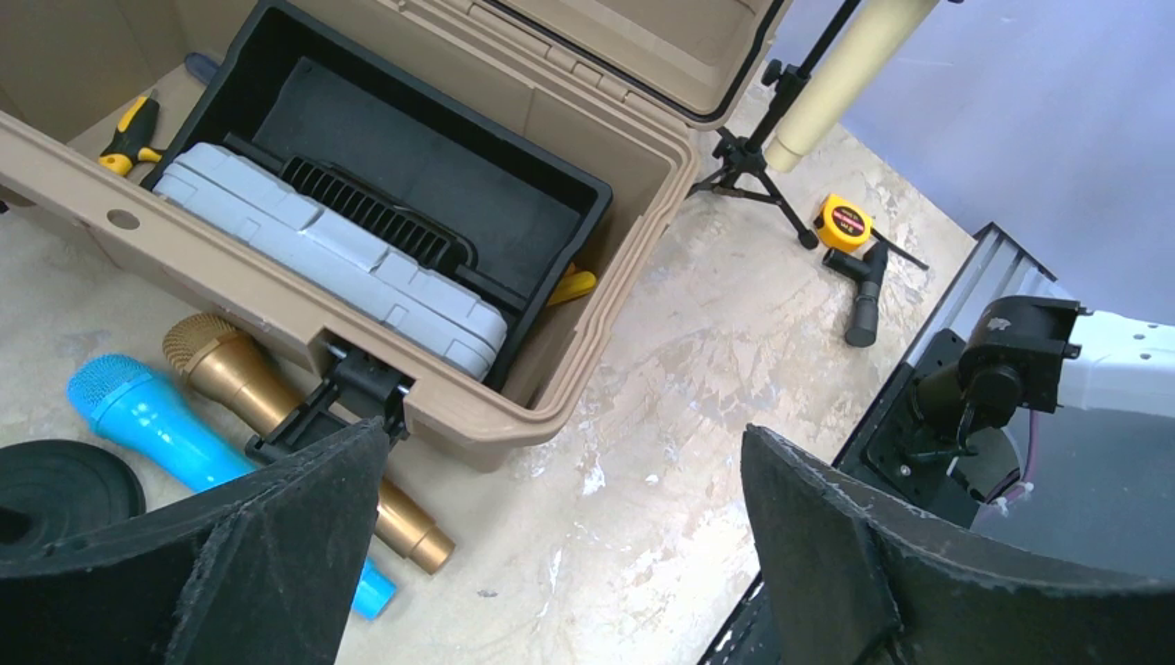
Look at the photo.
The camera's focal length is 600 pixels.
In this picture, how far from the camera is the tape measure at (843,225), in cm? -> 62.8 centimeters
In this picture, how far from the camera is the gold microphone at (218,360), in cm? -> 38.0 centimeters
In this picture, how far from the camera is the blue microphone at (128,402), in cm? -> 35.2 centimeters
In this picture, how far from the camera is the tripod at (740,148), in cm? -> 57.1 centimeters
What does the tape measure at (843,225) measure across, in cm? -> 5.9 centimeters
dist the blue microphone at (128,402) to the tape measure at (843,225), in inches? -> 24.7 inches
